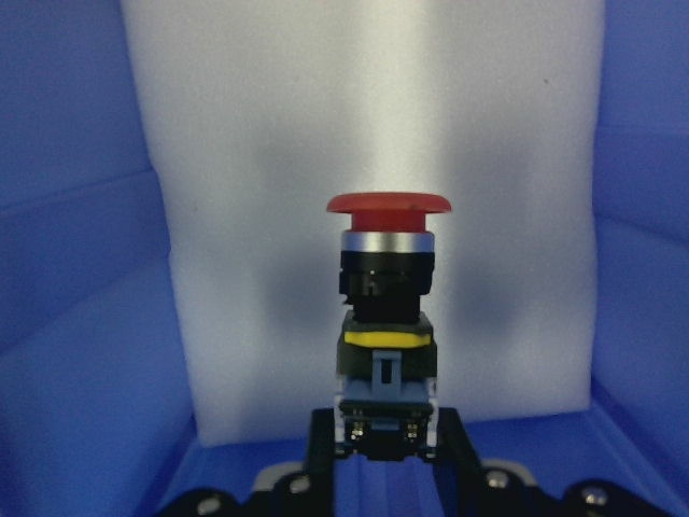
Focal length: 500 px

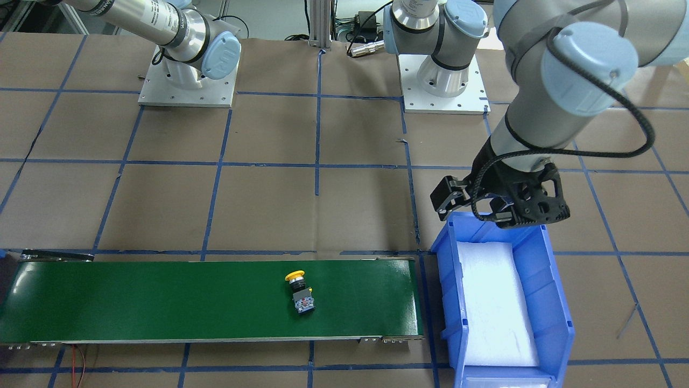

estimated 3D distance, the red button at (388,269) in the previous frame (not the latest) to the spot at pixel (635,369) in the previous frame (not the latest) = 0.110m.
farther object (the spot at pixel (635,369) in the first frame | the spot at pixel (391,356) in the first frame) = The spot at pixel (635,369) in the first frame.
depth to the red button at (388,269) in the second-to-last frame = 0.139m.
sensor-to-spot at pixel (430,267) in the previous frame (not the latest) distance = 0.143m.
